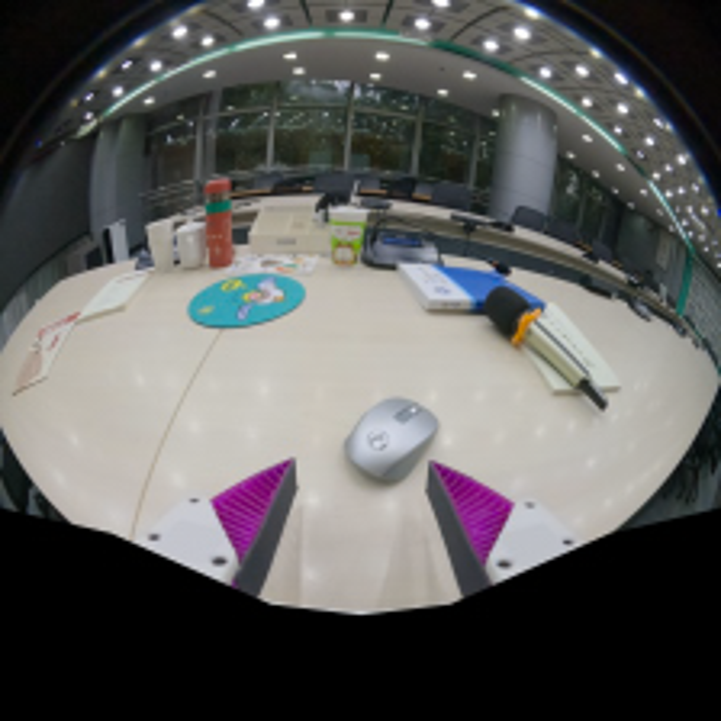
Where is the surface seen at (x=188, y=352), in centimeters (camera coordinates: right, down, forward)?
(-23.8, -1.0, 33.7)

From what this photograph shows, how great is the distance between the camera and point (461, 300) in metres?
0.475

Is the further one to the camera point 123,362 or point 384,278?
point 384,278

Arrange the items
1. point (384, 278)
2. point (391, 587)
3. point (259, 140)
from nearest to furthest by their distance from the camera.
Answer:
point (391, 587), point (384, 278), point (259, 140)

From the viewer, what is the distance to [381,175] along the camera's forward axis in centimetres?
439.2

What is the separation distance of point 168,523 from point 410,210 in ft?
6.427

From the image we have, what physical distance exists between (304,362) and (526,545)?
0.310 meters

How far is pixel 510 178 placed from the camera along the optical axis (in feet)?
9.691

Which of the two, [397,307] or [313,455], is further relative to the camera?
[397,307]

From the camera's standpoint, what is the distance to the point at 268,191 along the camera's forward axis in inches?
117.09

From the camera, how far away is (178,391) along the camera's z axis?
27.9 cm

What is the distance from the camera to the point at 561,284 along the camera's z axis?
0.826m

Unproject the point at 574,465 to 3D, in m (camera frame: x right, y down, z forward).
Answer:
(0.243, 0.120, 0.232)

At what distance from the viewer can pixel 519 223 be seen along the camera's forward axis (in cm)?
289.7

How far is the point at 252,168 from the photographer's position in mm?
3880

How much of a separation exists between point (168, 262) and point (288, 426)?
63.6cm

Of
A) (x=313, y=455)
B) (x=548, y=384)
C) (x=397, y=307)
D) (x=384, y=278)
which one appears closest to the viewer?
(x=313, y=455)

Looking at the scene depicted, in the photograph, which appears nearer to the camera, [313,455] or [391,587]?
[391,587]

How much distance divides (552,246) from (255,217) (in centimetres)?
220.5

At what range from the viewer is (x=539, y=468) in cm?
23.4

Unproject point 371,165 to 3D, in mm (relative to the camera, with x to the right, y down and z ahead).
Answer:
(197, -3550, 4265)

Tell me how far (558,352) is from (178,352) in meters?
0.553

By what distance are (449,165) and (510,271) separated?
5.361 m
